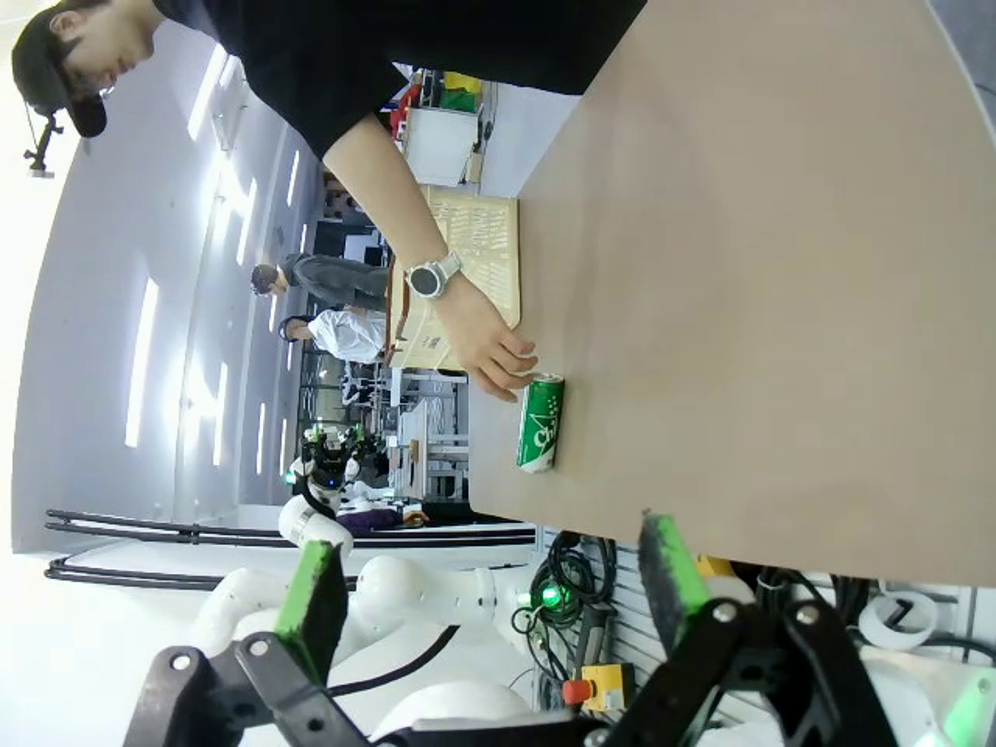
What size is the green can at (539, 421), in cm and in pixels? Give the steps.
Real size ≈ 14.5 cm
Edge pixels: (533, 473), (546, 374)
Size in the image = sqrt((546 - 533)^2 + (473 - 374)^2) = 100 px
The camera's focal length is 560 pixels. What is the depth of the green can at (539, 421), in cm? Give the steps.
Depth = focal length * real size / size in the image = 560 * 14.5 / 100 = 81.2 cm
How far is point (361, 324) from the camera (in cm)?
410.2
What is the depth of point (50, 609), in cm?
138.4
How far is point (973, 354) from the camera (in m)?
0.21
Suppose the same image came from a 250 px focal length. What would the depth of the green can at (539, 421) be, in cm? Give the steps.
Depth = focal length * real size / size in the image = 250 * 14.5 / 100 = 36.2 cm
